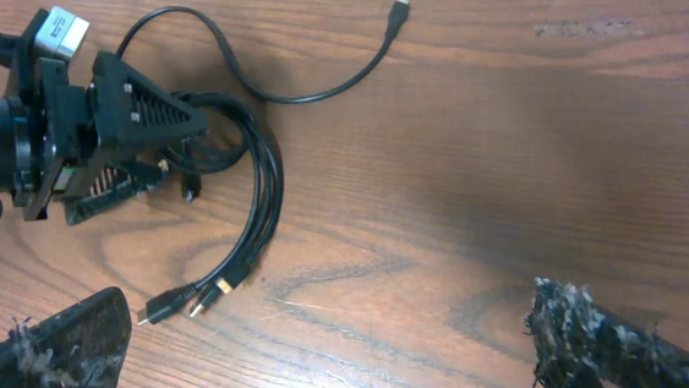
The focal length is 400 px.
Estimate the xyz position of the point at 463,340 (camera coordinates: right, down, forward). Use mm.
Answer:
(81, 101, 278)

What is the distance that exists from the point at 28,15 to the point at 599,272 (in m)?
0.706

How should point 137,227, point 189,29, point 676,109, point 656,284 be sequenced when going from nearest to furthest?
point 656,284, point 676,109, point 137,227, point 189,29

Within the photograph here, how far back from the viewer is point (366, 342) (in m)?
0.289

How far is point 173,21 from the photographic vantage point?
0.445 m

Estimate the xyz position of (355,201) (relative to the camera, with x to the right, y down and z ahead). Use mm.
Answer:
(9, 6, 327)

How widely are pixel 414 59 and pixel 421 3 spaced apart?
0.067 m

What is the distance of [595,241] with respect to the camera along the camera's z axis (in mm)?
284

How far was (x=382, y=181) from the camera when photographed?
0.329 meters

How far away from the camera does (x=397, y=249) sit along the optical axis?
12.11 inches

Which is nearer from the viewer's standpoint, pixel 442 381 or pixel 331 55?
pixel 442 381

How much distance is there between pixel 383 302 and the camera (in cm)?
29.6

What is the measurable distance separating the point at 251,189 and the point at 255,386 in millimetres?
158

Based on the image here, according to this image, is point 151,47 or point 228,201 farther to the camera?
point 151,47

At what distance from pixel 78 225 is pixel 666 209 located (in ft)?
1.602

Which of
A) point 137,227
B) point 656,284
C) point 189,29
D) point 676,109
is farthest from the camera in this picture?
point 189,29

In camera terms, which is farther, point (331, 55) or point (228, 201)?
point (331, 55)

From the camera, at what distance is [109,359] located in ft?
0.272

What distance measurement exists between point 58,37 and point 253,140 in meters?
0.160

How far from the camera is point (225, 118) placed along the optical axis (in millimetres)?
381

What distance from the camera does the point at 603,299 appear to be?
271 millimetres

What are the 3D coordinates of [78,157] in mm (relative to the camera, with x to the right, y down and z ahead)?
(-151, -21, 216)

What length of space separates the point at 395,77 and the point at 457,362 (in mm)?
238
